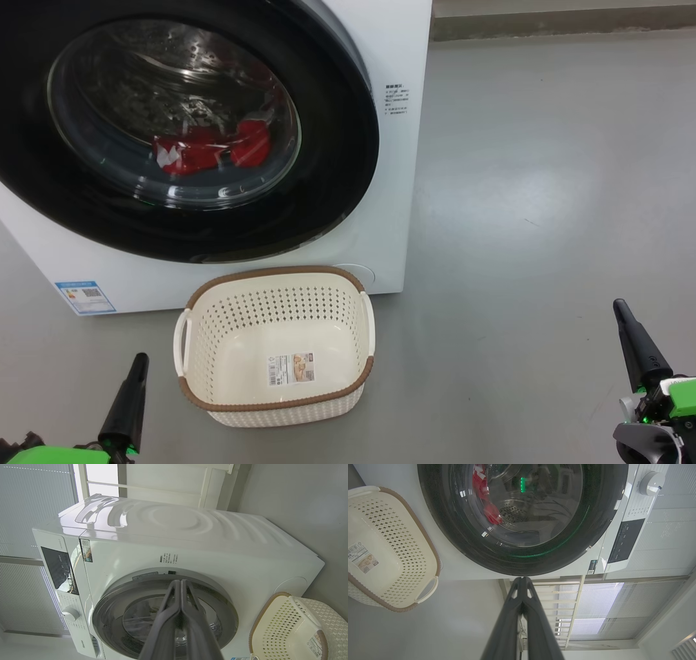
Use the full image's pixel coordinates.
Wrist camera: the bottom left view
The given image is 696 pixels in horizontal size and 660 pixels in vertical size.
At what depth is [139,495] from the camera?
1315 millimetres

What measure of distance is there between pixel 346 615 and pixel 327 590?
86 millimetres

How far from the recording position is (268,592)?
0.522 meters

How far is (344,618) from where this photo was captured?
0.417 metres

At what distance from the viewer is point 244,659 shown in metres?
0.727

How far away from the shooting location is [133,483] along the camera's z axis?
128.7 centimetres

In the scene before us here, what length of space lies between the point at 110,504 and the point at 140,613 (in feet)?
1.439

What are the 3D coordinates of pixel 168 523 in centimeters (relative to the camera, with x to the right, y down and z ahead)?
(-2.3, -13.0, 57.2)

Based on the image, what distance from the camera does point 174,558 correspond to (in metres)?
0.448

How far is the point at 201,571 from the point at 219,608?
5.18 inches

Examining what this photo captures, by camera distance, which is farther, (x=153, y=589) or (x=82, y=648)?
(x=82, y=648)

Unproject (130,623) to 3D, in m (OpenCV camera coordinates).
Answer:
(-0.163, 0.226, 0.606)

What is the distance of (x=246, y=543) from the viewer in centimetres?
51.3

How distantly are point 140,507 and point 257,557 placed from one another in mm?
480

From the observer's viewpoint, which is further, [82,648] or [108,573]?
[82,648]

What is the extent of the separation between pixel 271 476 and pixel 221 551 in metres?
0.669

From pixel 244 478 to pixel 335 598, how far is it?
0.899m

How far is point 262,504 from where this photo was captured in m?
0.898

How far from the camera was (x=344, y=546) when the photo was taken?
44.5 cm

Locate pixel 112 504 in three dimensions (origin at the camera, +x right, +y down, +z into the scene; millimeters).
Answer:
(-245, -226, 669)
